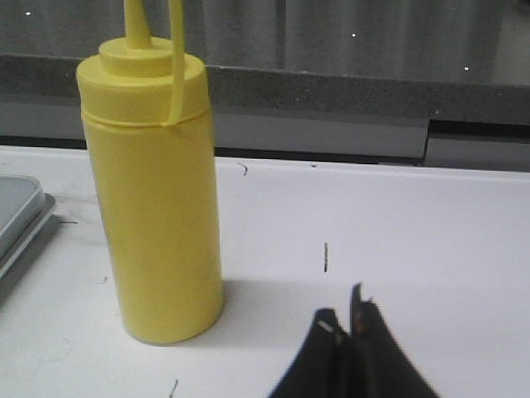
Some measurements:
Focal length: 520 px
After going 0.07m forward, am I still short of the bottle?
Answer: Yes.
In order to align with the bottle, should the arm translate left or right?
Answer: Left.
